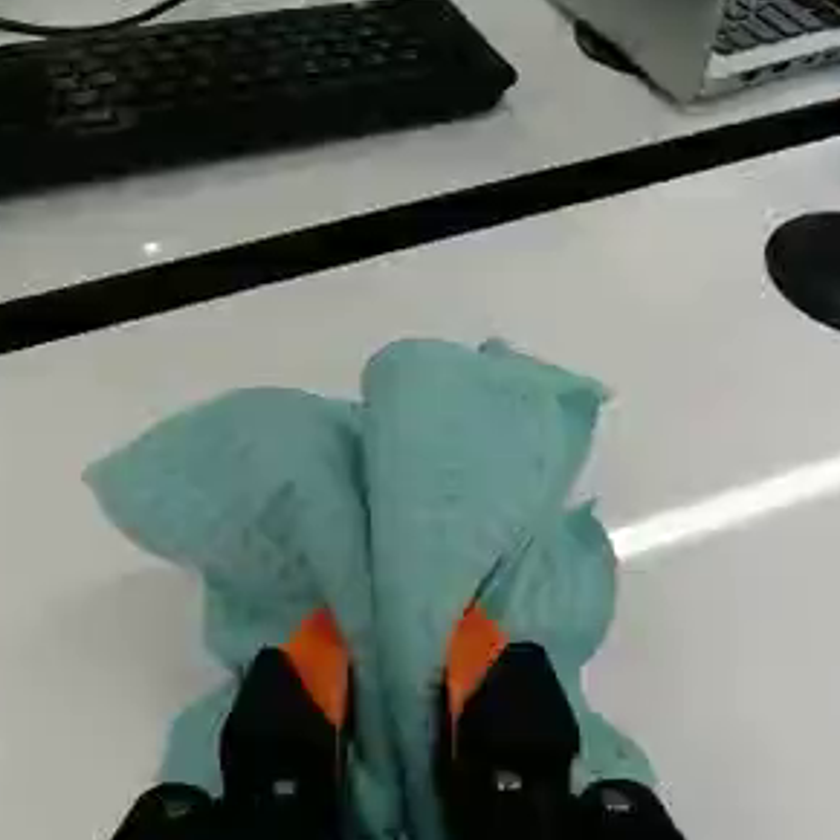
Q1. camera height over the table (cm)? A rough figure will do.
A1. The camera is 24 cm above the table.

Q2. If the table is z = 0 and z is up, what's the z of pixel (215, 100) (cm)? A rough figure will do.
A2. Measured up from the table, pixel (215, 100) is at 3 cm.

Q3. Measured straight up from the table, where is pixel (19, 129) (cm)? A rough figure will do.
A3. Pixel (19, 129) is 4 cm above the table.

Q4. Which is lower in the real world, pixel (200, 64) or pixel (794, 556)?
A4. The one that's lower is pixel (794, 556).

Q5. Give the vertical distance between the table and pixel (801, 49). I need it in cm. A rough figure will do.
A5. Relative to the table, the height of pixel (801, 49) is 2 cm.

